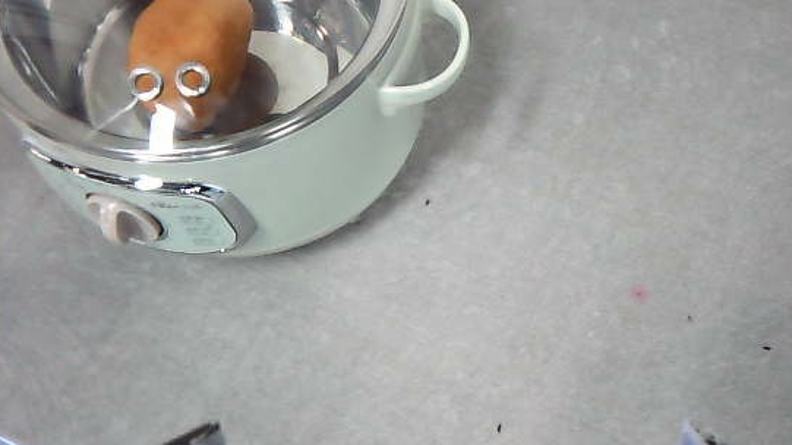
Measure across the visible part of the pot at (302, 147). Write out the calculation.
Physical span: about 21.7 cm
Edges: (6, 110), (422, 110)
Span in the image = 422 - 6 = 416 px
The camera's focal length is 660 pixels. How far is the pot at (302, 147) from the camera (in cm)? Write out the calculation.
Depth = focal length * physical span / span in the image = 660 * 21.7 / 416 = 34.4 cm
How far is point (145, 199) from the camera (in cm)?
33.7
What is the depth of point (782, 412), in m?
0.431
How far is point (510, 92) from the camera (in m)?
0.498
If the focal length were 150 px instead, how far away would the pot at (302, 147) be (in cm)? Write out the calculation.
Depth = focal length * physical span / span in the image = 150 * 21.7 / 416 = 7.8 cm
